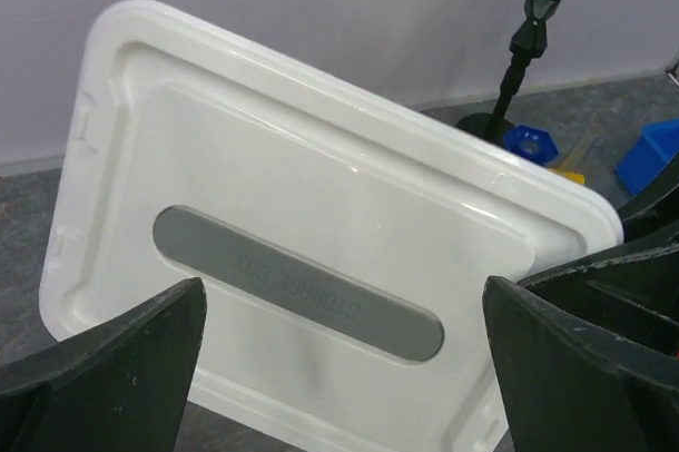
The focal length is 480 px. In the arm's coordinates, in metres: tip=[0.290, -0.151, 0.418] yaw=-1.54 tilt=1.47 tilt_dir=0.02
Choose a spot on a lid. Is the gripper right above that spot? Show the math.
Lid: pixel (255, 178)
Going straight down, the gripper lands at: (335, 409)
Offset right in the image ≈ -0.042 m
Offset up in the image ≈ 0.084 m
Image right, in the arm's axes = (cos(yaw), sin(yaw)) = (cos(-1.54), sin(-1.54)) = (0.031, -1.000)
Image up, in the arm's axes = (-sin(yaw), cos(yaw)) = (1.000, 0.031)
Move = offset right · image right + offset up · image up = -0.042 · (0.031, -1.000) + 0.084 · (1.000, 0.031) = (0.083, 0.045) m
New position = tip + move = (0.290, -0.151) + (0.083, 0.045) = (0.373, -0.106) m
Distance to move = √(0.083² + 0.045²) = 0.094 m
Lined up (within 0.02 m)? 0.094 ≥ 0.02, so no
